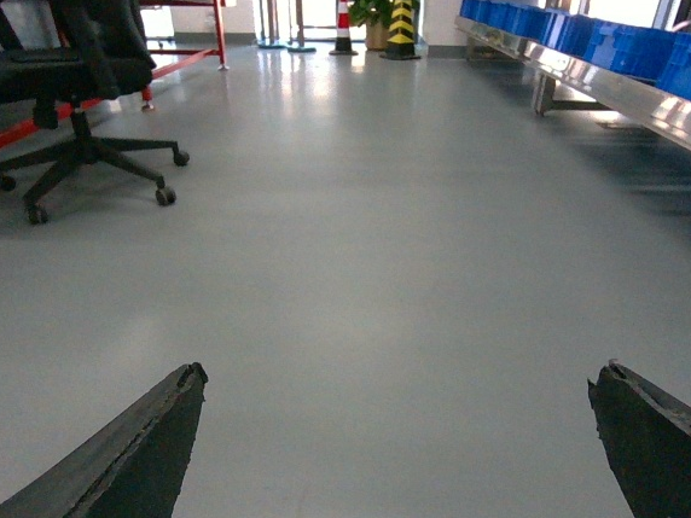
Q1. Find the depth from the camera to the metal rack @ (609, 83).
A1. about 161 centimeters

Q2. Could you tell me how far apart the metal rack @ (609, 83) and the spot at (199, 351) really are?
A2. about 154 centimeters

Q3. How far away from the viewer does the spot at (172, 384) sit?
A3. about 9 centimeters

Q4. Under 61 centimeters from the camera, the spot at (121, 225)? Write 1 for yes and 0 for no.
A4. 0

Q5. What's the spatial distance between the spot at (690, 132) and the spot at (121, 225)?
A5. about 158 centimeters

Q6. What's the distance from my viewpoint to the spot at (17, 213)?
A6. about 153 centimeters

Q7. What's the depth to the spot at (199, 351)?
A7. about 97 centimeters

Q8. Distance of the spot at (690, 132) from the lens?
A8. about 122 centimeters

